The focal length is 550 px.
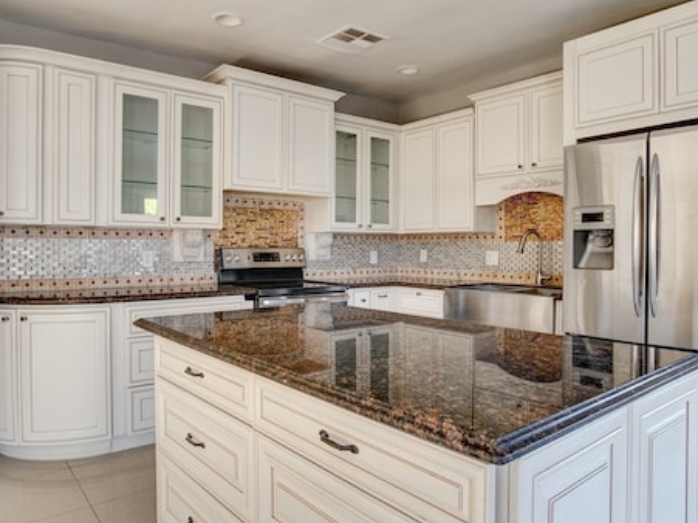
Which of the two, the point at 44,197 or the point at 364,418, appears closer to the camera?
the point at 364,418

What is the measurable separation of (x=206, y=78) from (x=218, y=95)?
32 centimetres

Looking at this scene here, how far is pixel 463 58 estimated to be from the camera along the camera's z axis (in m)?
4.04

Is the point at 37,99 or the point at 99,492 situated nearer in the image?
the point at 99,492

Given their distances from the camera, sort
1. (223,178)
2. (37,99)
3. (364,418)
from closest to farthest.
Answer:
(364,418) → (37,99) → (223,178)

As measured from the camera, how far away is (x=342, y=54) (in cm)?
394

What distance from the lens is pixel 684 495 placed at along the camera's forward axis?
1.51m

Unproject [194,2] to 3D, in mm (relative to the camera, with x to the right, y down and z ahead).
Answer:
(-873, -1462, 3064)

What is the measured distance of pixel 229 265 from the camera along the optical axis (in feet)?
13.5

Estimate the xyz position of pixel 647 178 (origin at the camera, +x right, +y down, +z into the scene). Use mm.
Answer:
(1491, -415, 2800)

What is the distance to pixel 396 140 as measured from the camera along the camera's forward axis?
4.94 m

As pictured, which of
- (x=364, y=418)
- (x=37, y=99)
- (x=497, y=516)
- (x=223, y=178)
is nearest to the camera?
(x=497, y=516)

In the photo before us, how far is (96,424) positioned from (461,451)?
277 cm

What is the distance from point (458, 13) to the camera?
3251 mm

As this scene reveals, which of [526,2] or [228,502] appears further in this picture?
[526,2]

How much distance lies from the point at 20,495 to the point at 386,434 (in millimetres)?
2344

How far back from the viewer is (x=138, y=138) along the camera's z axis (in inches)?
138

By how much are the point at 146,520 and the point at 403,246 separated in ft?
11.7

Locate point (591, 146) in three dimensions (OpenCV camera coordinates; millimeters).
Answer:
(1308, -622, 3009)

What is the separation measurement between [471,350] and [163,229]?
112 inches

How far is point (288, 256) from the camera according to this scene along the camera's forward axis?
178 inches

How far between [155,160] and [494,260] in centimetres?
273

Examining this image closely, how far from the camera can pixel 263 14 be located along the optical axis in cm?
324
